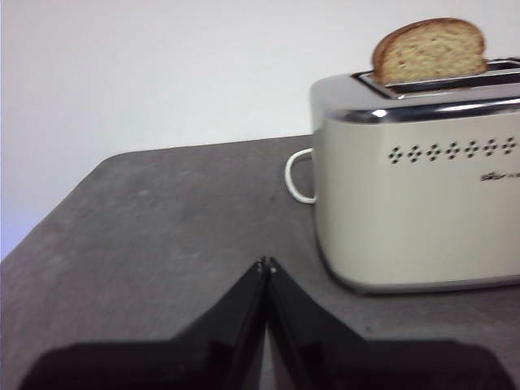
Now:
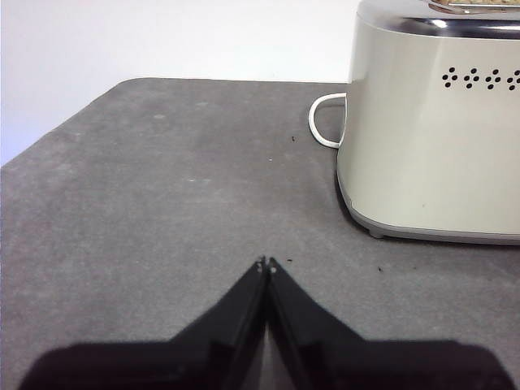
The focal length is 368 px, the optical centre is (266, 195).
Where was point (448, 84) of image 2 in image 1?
[394, 161]
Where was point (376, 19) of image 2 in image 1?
[325, 111]
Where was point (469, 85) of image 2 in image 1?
[413, 160]
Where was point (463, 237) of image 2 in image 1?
[439, 286]
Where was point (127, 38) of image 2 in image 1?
[106, 119]
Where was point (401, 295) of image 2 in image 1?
hidden
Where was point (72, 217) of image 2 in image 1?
[69, 313]
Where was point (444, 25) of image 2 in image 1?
[383, 114]
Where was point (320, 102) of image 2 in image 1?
[295, 158]
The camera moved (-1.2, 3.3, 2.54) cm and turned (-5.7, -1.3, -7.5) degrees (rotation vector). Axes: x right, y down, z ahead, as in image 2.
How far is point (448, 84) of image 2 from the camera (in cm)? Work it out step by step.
In image 1: (394, 161)
Lens distortion: small
With the camera's turn undone = (394, 161) rotated by (5.7, 1.3, 7.5) degrees = (411, 141)
Disparity in y = 141 - 84 = 57 px
Pixels from centre = 141 - 195 = -54 px
Depth = (focal length * move down - pixels from centre * move ahead) / disparity = (368 * 3.3 - (-54) * 2.54) / 57 = (1214.4 - (-137.16)) / 57 = 1351.56 / 57 = 23.7 cm
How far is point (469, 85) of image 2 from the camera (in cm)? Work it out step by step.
In image 1: (413, 160)
Lens distortion: small
With the camera's turn undone = (413, 160) rotated by (5.7, 1.3, 7.5) degrees = (430, 143)
Disparity in y = 143 - 85 = 58 px
Pixels from centre = 143 - 195 = -52 px
Depth = (focal length * move down - pixels from centre * move ahead) / disparity = (368 * 3.3 - (-52) * 2.54) / 58 = (1214.4 - (-132.08)) / 58 = 1346.48 / 58 = 23.2 cm
